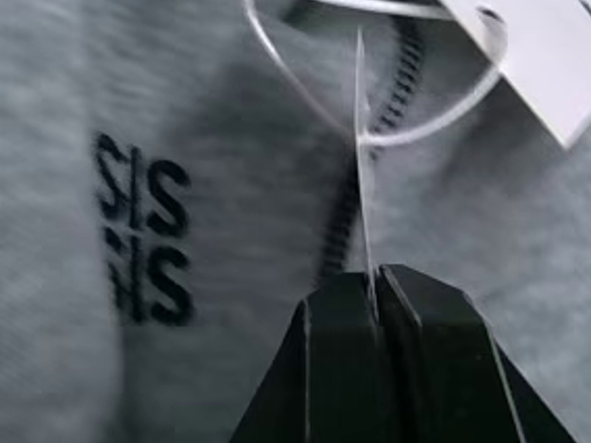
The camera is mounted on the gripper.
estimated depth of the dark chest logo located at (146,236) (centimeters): 9.6
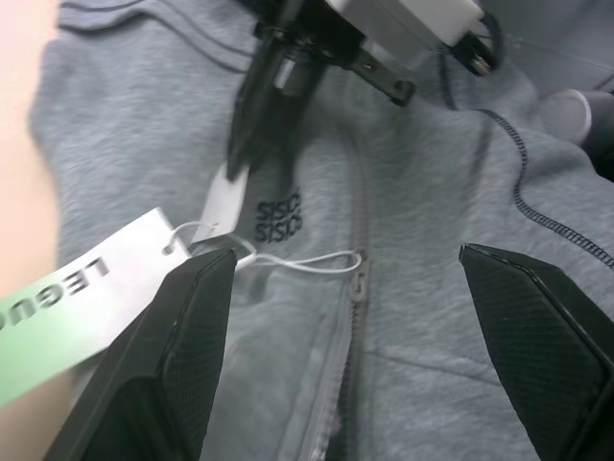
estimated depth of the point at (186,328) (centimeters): 6.5
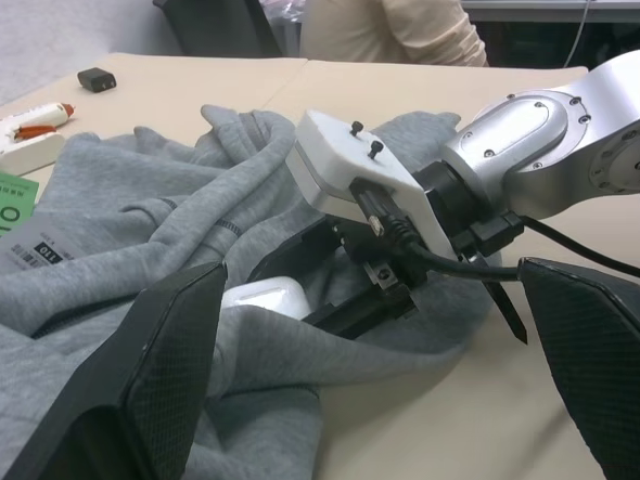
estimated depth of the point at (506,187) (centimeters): 21.3
